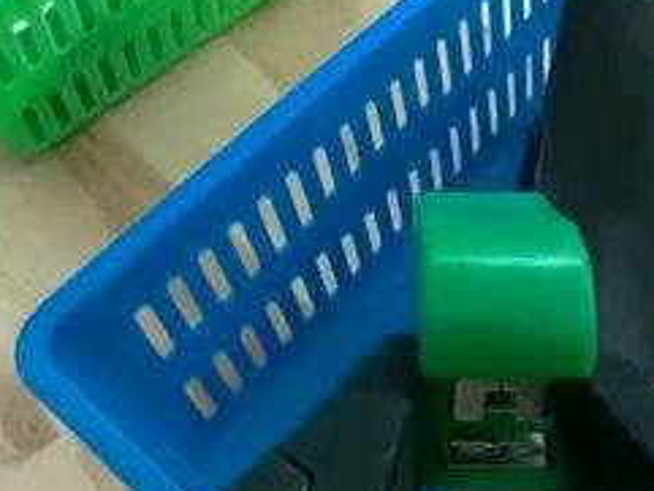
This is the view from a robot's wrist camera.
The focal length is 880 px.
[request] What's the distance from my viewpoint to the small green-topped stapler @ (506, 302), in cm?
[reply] It's roughly 9 centimetres from the lens.
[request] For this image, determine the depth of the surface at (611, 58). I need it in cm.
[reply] Around 15 centimetres.
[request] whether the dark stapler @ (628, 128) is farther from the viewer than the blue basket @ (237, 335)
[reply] no
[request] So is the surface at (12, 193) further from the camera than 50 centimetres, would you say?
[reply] no
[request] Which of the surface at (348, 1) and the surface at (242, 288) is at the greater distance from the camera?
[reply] The surface at (348, 1) is deeper.
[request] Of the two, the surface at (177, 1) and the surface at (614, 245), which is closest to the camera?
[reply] That would be the surface at (614, 245).
